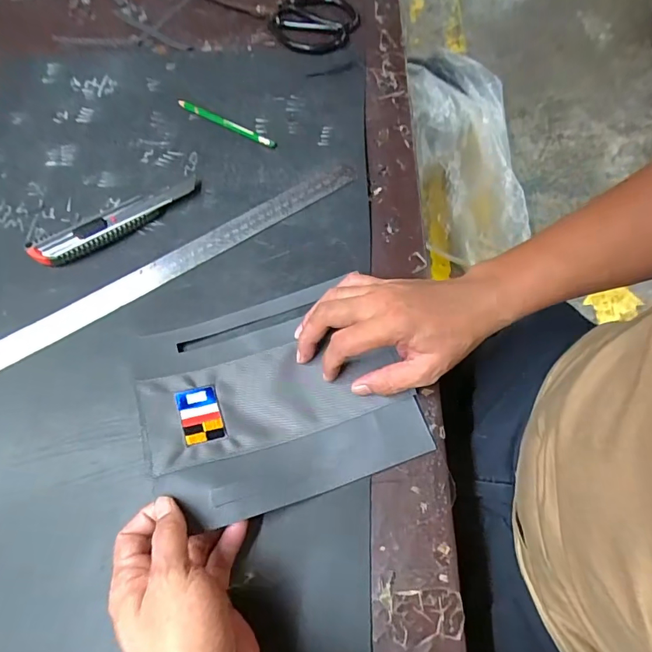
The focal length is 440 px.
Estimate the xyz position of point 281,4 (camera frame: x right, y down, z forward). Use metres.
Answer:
(-0.059, -0.434, 0.591)

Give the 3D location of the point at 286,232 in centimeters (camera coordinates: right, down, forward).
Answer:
(-4.0, -9.4, 44.2)

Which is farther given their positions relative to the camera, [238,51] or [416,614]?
[238,51]

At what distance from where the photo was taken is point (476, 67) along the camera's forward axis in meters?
1.40

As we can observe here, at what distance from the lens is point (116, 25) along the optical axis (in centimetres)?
61.9

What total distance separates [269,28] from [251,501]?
57.6 centimetres

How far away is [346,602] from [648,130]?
1908mm

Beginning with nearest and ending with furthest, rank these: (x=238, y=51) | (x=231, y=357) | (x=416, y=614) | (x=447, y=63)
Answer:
(x=416, y=614) < (x=231, y=357) < (x=238, y=51) < (x=447, y=63)

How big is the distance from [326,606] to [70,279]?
376 millimetres

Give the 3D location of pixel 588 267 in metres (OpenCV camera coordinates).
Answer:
(0.206, -0.046, 0.344)

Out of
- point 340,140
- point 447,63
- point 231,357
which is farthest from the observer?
point 447,63

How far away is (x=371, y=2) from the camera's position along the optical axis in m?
0.60

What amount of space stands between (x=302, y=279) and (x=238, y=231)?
3.43 inches

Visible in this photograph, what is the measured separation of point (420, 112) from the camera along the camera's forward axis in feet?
4.06

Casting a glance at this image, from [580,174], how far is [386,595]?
1.55 metres

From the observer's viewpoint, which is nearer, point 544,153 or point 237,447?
point 237,447

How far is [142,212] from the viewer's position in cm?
45.0

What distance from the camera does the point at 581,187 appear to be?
4.730ft

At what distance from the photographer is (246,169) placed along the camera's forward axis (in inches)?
18.55

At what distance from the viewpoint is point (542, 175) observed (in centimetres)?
144.8

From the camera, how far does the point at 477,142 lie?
1.33 meters

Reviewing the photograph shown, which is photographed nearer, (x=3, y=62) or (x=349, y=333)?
(x=349, y=333)

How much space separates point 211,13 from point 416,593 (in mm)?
736
